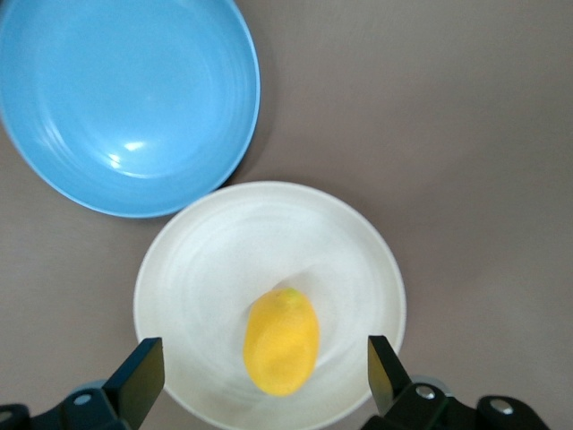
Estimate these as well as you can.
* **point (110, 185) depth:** 268mm
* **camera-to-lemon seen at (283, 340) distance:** 243mm
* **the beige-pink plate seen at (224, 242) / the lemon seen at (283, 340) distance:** 91mm
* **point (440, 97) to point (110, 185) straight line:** 272mm
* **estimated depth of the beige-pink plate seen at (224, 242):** 282mm
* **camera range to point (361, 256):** 278mm
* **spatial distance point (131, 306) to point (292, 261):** 147mm
